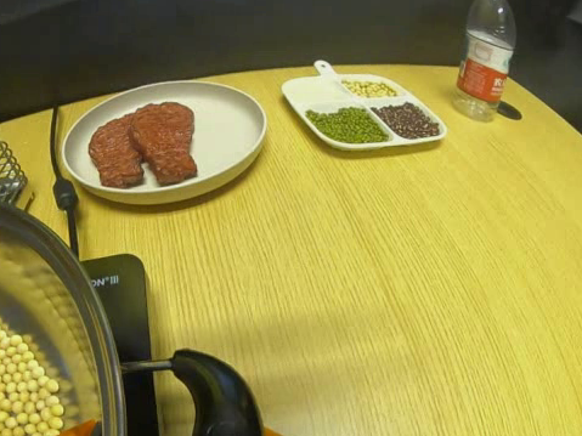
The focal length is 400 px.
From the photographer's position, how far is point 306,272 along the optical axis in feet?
0.922

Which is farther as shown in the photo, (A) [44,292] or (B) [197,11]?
(B) [197,11]

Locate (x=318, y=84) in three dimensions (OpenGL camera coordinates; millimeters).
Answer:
(45, 186, -461)

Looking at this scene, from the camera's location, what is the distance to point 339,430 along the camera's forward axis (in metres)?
0.200

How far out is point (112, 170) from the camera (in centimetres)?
31.9

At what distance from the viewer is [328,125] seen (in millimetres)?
399

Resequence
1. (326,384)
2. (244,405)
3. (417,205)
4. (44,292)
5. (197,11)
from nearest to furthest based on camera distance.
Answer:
(244,405), (44,292), (326,384), (417,205), (197,11)

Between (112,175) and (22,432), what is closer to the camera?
(22,432)

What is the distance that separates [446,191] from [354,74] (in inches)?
9.27

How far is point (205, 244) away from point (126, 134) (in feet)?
0.531

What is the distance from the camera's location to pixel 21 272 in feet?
0.474

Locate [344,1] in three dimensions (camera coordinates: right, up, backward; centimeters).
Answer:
(10.3, 33.6, -46.5)

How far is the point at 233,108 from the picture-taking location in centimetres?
41.1

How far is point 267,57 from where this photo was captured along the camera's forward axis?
0.505 metres

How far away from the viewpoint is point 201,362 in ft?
0.399

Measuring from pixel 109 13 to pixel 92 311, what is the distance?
446 mm

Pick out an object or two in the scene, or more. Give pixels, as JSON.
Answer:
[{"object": "cooktop", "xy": [120, 289]}]

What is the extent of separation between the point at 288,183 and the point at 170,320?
0.566 feet
